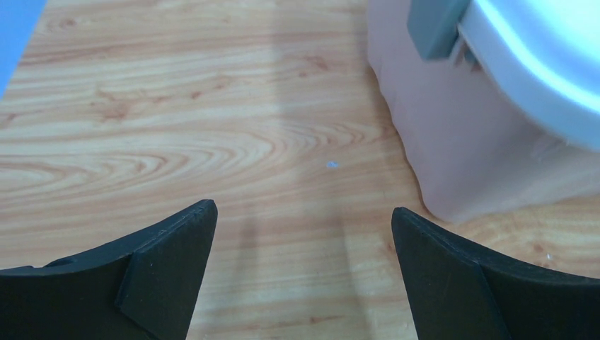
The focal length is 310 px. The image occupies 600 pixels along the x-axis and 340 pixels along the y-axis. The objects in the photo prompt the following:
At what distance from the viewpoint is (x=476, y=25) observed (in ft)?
0.298

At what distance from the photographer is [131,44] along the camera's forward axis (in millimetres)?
299

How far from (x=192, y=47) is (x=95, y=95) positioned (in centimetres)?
9.7

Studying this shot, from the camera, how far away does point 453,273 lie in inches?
3.49

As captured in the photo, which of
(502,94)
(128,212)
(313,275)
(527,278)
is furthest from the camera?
(128,212)

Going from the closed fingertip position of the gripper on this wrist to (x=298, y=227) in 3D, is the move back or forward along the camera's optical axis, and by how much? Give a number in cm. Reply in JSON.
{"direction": "forward", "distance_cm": 6.1}

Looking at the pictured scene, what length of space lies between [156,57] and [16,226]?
17.7 cm

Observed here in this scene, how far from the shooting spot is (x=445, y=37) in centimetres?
10.5

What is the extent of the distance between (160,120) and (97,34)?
14.2 centimetres

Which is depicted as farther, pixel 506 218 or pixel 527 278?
pixel 506 218

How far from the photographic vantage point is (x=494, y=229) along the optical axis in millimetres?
204

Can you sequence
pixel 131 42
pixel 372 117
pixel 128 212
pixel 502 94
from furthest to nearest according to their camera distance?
pixel 131 42
pixel 372 117
pixel 128 212
pixel 502 94

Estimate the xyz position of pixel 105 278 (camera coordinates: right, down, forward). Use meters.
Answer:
(-0.046, 0.024, 0.069)

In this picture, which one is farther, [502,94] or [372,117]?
[372,117]

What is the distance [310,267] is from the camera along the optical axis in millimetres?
197

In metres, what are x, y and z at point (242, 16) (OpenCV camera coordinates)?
(-0.065, -0.161, 0.312)

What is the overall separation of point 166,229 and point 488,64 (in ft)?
0.376

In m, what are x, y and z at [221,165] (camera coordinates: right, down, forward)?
(-0.065, -0.006, 0.234)

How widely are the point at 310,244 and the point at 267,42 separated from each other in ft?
0.652

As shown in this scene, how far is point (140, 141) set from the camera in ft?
0.807

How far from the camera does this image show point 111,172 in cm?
23.3

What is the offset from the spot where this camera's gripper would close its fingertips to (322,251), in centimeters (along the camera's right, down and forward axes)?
(1.2, 3.3, 5.2)

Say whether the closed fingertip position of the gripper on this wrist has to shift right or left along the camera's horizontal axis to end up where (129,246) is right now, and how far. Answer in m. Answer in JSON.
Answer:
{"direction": "left", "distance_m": 0.050}

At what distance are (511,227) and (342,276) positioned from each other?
0.395 ft

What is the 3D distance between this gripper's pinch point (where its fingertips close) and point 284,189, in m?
0.075

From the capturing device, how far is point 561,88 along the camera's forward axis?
0.239ft

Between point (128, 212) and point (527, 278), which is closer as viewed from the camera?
point (527, 278)
